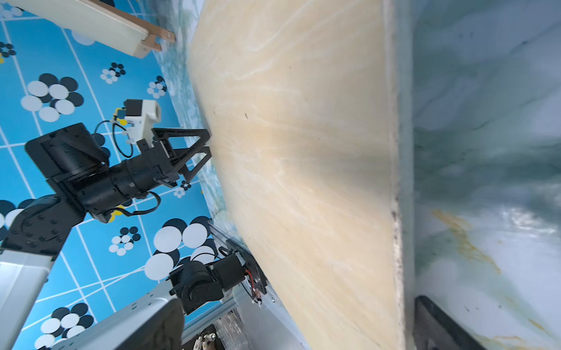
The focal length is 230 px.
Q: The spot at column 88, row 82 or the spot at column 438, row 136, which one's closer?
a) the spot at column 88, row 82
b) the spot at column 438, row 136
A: b
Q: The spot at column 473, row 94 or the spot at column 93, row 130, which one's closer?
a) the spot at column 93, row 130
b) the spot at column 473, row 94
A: b
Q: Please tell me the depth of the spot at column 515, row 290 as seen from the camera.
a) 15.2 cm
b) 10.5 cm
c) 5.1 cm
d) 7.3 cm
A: b
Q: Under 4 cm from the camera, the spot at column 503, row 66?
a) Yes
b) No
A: b
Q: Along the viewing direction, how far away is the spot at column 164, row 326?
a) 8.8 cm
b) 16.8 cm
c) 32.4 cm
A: a
